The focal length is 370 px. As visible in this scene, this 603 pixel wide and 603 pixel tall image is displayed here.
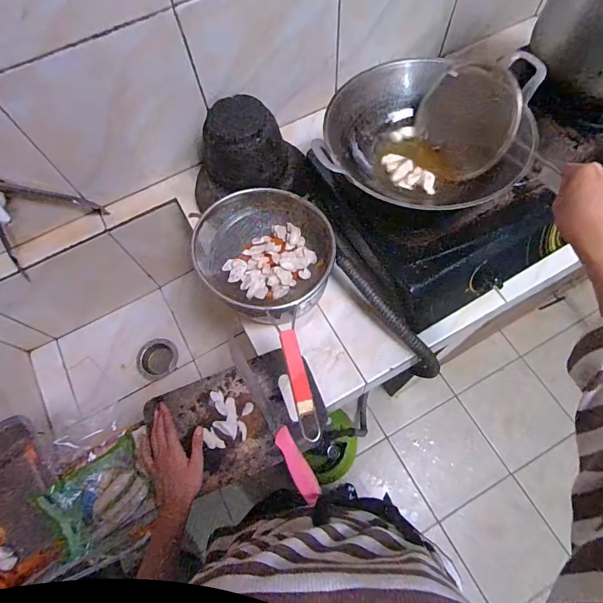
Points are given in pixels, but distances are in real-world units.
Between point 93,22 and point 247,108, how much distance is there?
0.24 m

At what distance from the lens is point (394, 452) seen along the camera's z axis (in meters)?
1.27

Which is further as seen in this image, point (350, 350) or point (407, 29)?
point (407, 29)

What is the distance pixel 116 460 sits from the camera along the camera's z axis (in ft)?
1.90

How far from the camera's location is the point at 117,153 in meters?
0.70

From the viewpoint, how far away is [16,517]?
0.55m

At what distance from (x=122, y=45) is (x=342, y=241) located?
1.494 ft

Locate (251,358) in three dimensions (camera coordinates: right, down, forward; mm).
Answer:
(-86, 98, 640)

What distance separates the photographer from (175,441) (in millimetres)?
552

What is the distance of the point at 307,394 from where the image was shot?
478 millimetres

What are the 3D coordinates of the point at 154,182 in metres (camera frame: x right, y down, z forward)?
(-0.308, -0.248, 0.783)

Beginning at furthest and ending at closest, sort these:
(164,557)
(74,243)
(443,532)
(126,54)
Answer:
(443,532)
(74,243)
(126,54)
(164,557)

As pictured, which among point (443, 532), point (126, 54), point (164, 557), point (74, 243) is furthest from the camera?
point (443, 532)

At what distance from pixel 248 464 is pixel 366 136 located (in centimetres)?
56.7

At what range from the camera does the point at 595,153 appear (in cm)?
66.9

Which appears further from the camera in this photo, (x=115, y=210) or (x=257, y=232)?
(x=115, y=210)

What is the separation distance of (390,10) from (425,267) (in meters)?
0.55

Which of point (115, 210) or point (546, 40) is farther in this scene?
point (115, 210)

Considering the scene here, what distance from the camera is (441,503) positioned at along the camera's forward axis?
120.1 cm

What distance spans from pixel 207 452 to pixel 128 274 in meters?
0.53

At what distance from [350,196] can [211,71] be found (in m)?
0.34

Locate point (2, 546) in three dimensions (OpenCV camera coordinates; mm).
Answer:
(-427, 349, 534)

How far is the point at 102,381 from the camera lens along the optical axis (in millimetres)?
913
